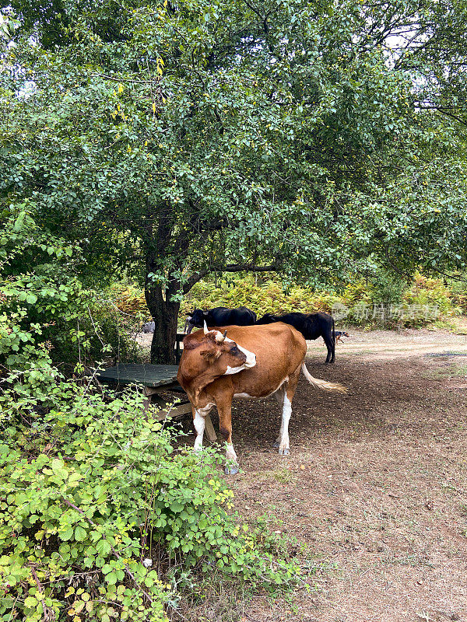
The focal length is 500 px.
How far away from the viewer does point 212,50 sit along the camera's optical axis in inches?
282

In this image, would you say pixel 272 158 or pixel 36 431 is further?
pixel 272 158

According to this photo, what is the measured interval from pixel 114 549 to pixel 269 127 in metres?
4.73

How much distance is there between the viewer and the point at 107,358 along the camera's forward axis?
969cm

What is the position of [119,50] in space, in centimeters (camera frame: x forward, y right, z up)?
(696, -157, 360)

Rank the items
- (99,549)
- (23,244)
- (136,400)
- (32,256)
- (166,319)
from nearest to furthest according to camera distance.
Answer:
(99,549) < (136,400) < (23,244) < (32,256) < (166,319)

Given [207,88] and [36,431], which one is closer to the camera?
[36,431]

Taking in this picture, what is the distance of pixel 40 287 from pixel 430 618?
4382mm

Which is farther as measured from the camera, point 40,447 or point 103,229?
point 103,229

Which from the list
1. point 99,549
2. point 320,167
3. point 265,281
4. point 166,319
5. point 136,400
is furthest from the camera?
point 265,281

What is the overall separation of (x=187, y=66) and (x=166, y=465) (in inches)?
206

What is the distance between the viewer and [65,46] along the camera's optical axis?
843 cm

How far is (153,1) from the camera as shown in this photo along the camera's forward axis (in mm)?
7215

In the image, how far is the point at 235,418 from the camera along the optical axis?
808 cm

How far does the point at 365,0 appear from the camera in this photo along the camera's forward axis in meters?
7.32

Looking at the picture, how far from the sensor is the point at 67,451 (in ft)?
12.3

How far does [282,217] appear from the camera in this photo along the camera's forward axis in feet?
20.7

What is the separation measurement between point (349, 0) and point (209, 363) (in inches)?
207

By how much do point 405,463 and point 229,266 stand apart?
4.80 m

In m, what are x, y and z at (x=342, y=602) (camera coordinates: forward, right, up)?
(3.43, 0.74, -1.99)

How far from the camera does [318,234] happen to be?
6.86m

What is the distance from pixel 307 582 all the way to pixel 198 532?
97 centimetres

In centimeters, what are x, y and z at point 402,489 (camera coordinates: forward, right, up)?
(530, 177, -187)
